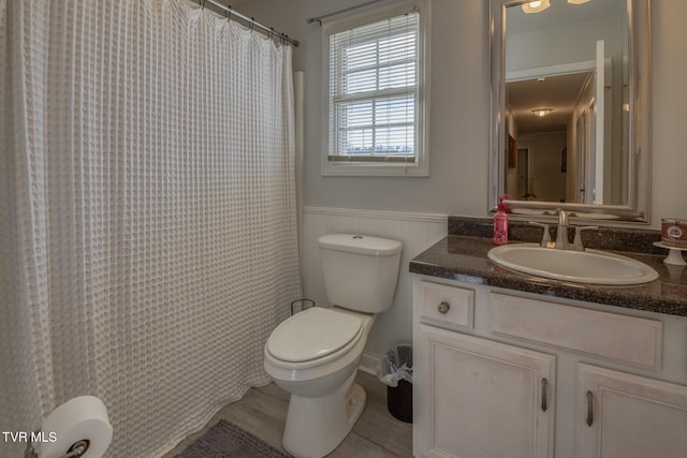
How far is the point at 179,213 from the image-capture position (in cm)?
151

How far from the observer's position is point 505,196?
5.32ft

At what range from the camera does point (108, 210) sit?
1260 mm

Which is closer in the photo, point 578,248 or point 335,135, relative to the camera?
point 578,248

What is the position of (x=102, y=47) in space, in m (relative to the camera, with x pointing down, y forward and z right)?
(-0.62, 1.21, -0.83)

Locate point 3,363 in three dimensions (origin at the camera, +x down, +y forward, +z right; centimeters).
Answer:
(41, 107, -104)

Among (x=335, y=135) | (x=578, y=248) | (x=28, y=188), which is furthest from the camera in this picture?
(x=335, y=135)

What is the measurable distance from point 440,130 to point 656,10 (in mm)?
881

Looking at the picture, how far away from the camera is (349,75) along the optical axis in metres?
2.04

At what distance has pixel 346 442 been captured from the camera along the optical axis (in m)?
1.54

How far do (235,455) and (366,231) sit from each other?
123cm

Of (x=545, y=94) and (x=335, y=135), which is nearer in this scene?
(x=545, y=94)

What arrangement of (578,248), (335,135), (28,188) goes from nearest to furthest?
(28,188), (578,248), (335,135)

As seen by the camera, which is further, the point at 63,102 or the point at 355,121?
the point at 355,121

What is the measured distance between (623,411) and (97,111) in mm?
1893

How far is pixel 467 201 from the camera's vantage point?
1718 millimetres

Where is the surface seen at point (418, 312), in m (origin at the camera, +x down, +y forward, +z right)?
(0.31, 1.30, 0.28)

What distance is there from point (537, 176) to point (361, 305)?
3.37ft

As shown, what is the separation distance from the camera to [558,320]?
1045 mm

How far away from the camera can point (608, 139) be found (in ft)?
4.67

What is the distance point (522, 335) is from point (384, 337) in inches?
40.1

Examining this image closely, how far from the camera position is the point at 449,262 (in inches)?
49.2

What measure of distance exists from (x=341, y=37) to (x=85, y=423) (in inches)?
82.4
